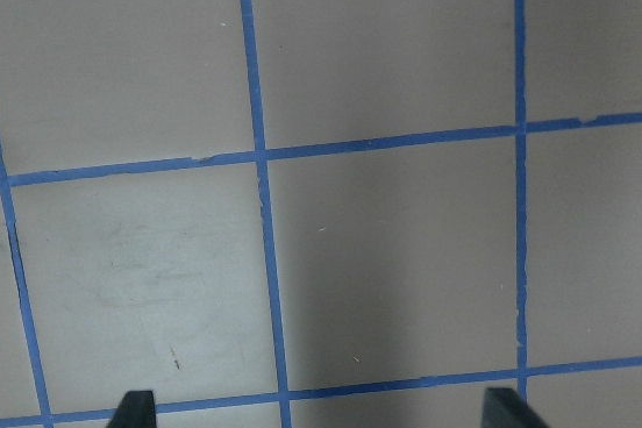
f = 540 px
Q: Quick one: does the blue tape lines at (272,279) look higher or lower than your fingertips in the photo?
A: higher
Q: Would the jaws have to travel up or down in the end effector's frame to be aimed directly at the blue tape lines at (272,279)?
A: down
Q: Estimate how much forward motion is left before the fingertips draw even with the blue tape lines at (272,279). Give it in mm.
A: 361 millimeters
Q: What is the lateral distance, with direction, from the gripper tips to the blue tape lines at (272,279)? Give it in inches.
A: 1.0 inches left
